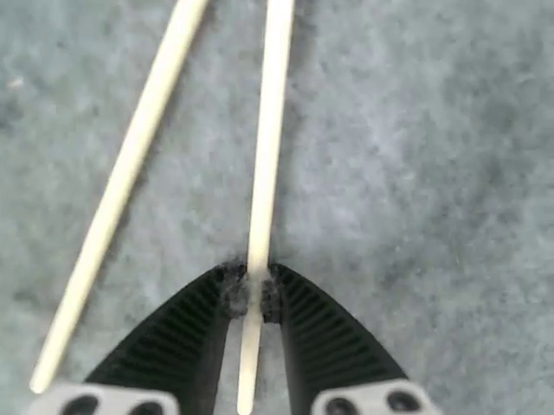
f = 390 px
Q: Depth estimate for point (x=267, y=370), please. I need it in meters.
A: about 0.142 m
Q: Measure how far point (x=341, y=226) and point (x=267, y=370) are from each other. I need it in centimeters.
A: about 6.0 cm
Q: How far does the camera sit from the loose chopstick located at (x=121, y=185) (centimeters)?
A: about 10.8 cm
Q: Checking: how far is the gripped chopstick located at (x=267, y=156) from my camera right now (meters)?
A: about 0.109 m
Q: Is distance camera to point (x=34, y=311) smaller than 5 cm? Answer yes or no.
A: no
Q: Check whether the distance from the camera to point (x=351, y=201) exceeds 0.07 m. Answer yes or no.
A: yes
